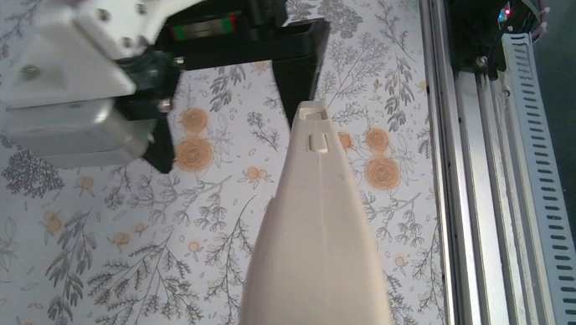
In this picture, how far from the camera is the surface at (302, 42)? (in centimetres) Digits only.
15.5
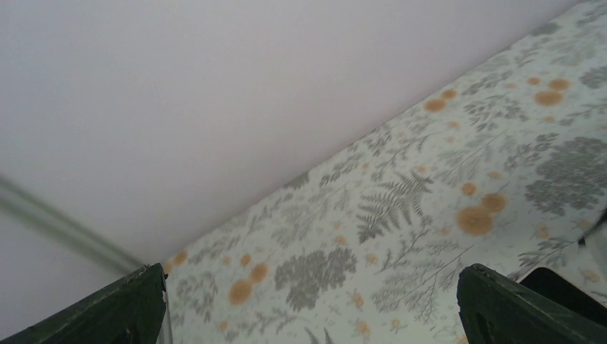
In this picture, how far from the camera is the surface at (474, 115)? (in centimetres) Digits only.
55.7
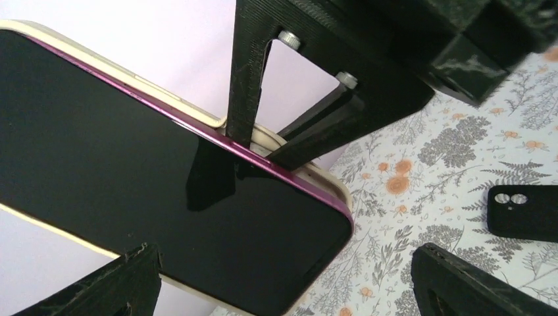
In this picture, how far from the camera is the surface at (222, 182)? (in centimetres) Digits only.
11.0
